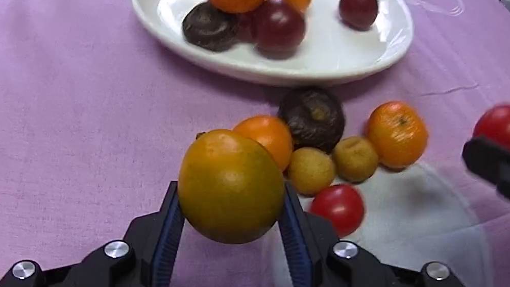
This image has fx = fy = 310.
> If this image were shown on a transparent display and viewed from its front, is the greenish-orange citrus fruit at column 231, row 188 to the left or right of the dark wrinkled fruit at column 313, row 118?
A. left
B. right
A.
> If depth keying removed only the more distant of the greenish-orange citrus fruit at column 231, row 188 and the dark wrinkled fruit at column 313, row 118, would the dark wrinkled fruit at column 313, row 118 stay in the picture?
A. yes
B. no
B.
